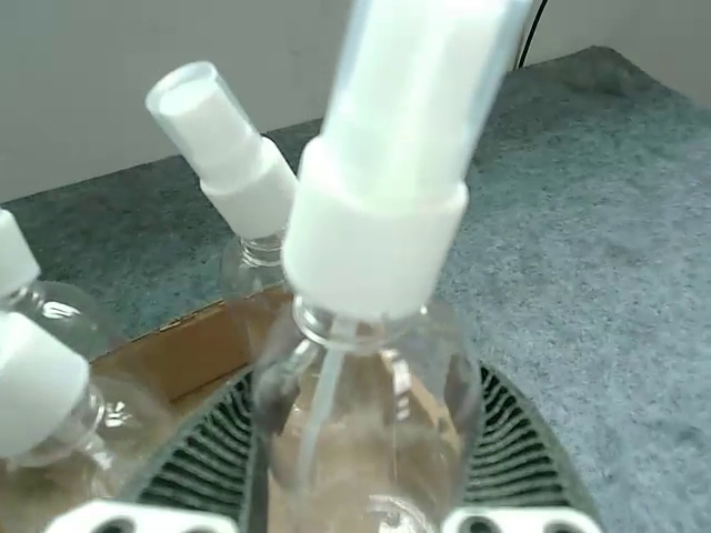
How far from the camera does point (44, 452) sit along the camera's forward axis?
104mm

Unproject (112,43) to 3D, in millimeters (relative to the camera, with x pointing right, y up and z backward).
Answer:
(-154, 135, -303)

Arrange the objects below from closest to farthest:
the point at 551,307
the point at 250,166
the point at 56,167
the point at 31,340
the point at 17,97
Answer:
the point at 31,340, the point at 250,166, the point at 551,307, the point at 17,97, the point at 56,167

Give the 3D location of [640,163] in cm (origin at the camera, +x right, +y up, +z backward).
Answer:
(18.0, 6.8, -33.2)

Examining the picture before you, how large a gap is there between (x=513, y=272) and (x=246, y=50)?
0.228 metres

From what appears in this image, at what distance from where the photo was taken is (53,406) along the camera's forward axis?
0.318ft

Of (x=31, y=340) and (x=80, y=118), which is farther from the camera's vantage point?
(x=80, y=118)

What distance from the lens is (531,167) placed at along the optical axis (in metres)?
0.336

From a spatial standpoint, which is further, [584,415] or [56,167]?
[56,167]

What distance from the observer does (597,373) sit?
8.82 inches

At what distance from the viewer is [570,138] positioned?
1.174 feet

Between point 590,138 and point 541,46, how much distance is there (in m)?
0.119

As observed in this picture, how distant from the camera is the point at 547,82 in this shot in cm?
41.5

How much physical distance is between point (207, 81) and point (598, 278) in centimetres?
22.4

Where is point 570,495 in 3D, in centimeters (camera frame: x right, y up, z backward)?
(3.2, -3.6, -7.9)

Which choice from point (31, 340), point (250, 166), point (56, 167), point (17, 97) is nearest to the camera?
point (31, 340)

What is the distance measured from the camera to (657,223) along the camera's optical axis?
11.45 inches

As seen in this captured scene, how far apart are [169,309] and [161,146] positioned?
0.490 ft

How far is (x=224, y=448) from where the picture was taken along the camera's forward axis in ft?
0.303

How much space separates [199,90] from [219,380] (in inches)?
5.95

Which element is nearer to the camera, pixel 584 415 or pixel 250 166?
pixel 250 166

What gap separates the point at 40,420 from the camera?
3.77 inches
